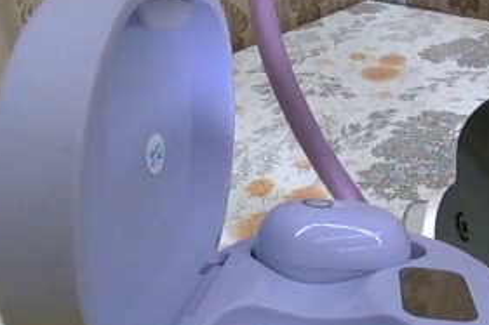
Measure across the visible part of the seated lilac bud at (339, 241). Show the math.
Real size ≈ 2.0 cm
Edges: (254, 241), (411, 241)
Size in pixels = 411 − 254 = 157 px
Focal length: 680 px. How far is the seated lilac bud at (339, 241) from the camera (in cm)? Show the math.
Depth = focal length × real size / size in pixels = 680 × 2.0 / 157 = 8.7 cm
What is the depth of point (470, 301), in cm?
7.7
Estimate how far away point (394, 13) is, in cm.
87.5
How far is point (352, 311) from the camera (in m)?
0.074
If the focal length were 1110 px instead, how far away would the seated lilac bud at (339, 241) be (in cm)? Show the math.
Depth = focal length × real size / size in pixels = 1110 × 2.0 / 157 = 14.1 cm
